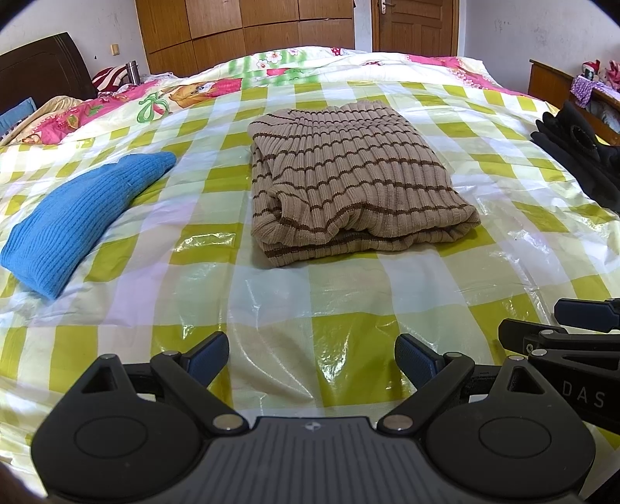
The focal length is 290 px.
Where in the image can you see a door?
(414, 23)

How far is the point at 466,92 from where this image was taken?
0.50m

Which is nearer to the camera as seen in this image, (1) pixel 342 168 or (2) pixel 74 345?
(2) pixel 74 345

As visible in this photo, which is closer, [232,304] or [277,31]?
[232,304]

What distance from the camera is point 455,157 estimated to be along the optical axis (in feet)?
1.01

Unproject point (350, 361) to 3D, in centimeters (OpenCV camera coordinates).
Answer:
(2.1, 5.1, 15.5)

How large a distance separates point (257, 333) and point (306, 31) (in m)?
2.30

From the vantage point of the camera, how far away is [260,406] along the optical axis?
5.66 inches

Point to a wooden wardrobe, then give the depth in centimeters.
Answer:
(248, 31), 155.6 centimeters

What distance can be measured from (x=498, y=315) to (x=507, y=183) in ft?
0.65

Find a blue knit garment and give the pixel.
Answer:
[80, 218]

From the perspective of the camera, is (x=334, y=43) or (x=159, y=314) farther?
(x=334, y=43)

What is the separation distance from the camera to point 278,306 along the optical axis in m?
0.18

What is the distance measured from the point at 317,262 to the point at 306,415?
111 millimetres

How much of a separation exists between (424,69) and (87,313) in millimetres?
786

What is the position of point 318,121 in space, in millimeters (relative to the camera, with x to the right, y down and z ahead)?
(7, -178, 318)

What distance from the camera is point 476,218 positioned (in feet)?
0.71

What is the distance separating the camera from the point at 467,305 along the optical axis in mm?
178

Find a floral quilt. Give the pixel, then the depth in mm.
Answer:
[154, 97], 546 mm

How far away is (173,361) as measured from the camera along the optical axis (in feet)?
0.28

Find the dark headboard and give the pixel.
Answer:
[42,66]

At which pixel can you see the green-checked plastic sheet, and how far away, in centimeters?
[271,294], 19.1 centimeters

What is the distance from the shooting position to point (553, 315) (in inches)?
6.16
